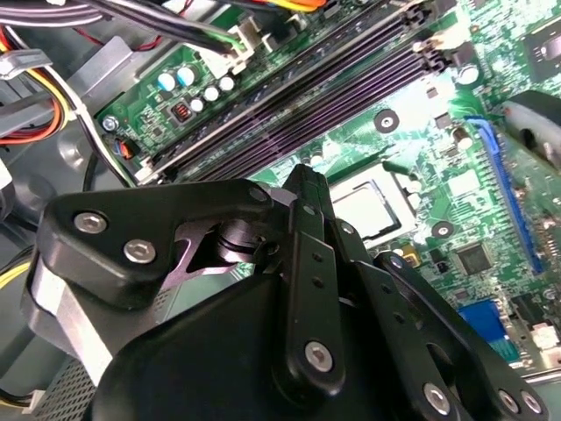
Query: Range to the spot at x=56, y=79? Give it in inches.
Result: 6.1 in
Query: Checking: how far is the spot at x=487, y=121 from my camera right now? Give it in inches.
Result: 5.8 in
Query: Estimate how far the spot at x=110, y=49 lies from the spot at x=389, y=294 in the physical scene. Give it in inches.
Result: 6.5 in
